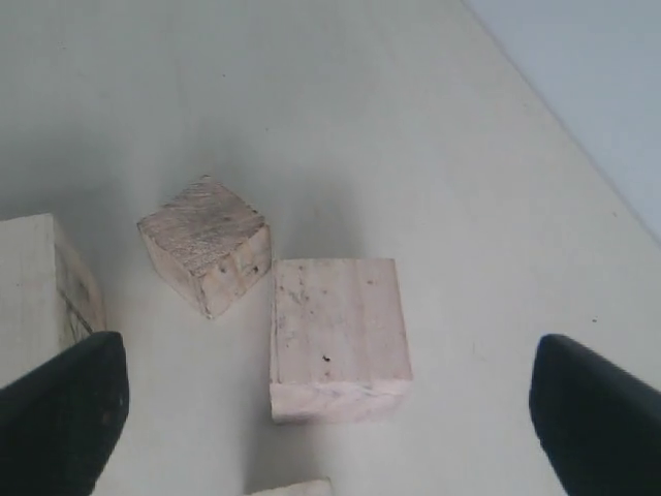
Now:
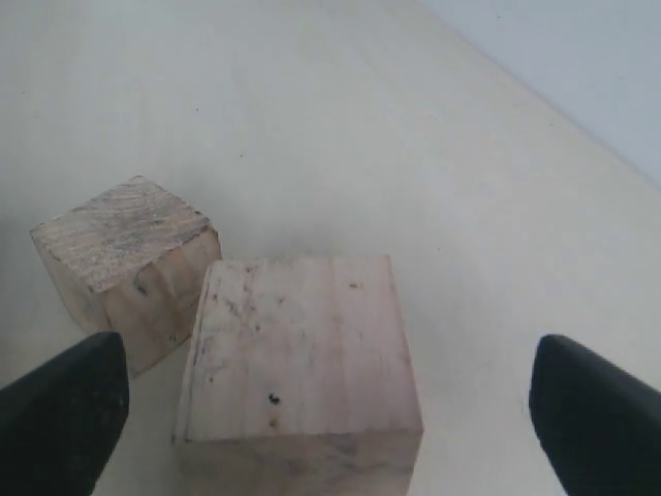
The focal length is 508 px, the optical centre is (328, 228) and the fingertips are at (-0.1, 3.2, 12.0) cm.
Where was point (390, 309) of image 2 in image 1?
[394, 300]
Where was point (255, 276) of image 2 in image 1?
[306, 273]
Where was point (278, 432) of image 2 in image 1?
[330, 379]
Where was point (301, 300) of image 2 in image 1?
[337, 292]
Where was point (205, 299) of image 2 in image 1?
[275, 289]
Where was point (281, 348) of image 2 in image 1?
[327, 326]
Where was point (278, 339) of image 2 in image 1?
[325, 319]
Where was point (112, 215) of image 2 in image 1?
[193, 212]
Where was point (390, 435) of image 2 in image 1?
[393, 381]
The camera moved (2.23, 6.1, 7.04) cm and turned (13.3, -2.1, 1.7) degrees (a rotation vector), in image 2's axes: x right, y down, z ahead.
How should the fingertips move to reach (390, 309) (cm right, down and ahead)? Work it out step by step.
Match in image 1: (394, 300)
Lens distortion: small
Corrected for the turn = (394, 300) rotated by (-13.3, 2.1, -1.7) degrees = (422, 425)
Disparity in y = 425 - 309 = 116 px
Pixels from centre = 425 - 228 = 197 px
Depth = (focal length × move down - pixels from centre × move ahead) / disparity = (508 × 6.1 - 197 × 7.04) / 116 = (3098.8 - 1386.88) / 116 = 1711.92 / 116 = 14.8 cm
Right of the camera = (x - centre x) × depth / focal length = (390 - 328) × 14.8 / 508 = 1.8 cm
Down from the camera = (y - centre y) × depth / focal length = (309 - 228) × 14.8 / 508 = 2.4 cm
Offset = (right, down, depth) - fingertips = (1.8, 2.4, 14.8) - (-0.1, 3.2, 12.0) = (1.9, -0.8, 2.8) cm
Is that point where the fingertips would close? no
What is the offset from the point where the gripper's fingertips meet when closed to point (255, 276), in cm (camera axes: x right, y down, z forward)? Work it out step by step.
Match in image 1: (306, 273)
Lens distortion: small
Corrected for the turn = (306, 273) rotated by (-13.3, 2.1, -1.7) degrees = (327, 397)
Disparity in y = 397 - 276 = 121 px
Pixels from centre = 397 - 228 = 169 px
Depth = (focal length × move down - pixels from centre × move ahead) / disparity = (508 × 6.1 - 169 × 7.04) / 121 = (3098.8 - 1189.76) / 121 = 1909.04 / 121 = 15.8 cm
Right of the camera = (x - centre x) × depth / focal length = (255 - 328) × 15.8 / 508 = -2.3 cm
Down from the camera = (y - centre y) × depth / focal length = (276 - 228) × 15.8 / 508 = 1.5 cm
Offset = (right, down, depth) - fingertips = (-2.3, 1.5, 15.8) - (-0.1, 3.2, 12.0) = (-2.2, -1.7, 3.8) cm
Is that point where the fingertips would close? no
